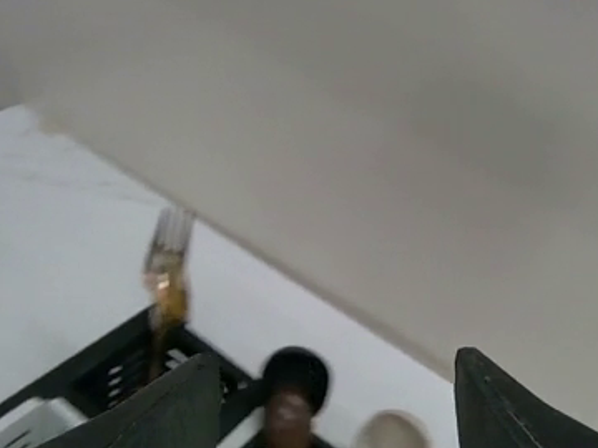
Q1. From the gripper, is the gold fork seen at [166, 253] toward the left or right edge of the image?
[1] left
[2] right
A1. [1] left

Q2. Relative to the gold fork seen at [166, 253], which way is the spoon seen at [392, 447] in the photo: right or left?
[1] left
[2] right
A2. [2] right

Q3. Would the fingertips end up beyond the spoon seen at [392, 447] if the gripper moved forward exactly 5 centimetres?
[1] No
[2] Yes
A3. [1] No

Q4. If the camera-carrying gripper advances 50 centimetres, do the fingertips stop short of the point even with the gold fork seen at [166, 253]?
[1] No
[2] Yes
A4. [1] No

